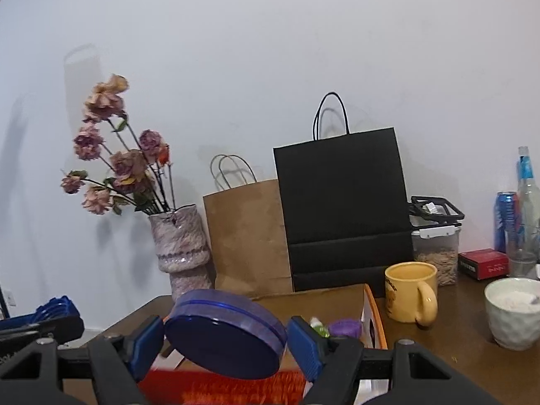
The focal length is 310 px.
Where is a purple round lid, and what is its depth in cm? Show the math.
Position in the image: (225, 334)
Endpoints: (171, 311), (282, 355)
Size in pixels = √((282 − 171)² + (355 − 311)²) = 119 px
Physical size ≈ 5.3 cm
Distance = focal length × physical size ÷ size in pixels = 310 × 5.3 ÷ 119 = 13.8 cm
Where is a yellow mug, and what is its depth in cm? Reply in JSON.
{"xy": [410, 297], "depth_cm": 42.1}
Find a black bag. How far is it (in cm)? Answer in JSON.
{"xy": [342, 211], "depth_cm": 56.3}
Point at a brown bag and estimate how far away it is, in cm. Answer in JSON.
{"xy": [246, 236], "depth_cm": 70.3}
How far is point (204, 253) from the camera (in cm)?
75.6
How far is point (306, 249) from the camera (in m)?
0.610
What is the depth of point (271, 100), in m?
0.666
